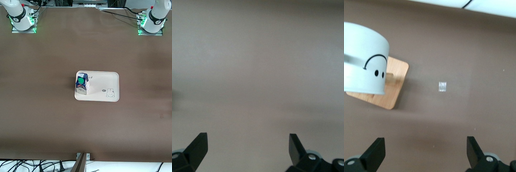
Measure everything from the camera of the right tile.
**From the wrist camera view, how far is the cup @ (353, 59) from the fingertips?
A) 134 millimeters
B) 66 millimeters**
A) 134 millimeters

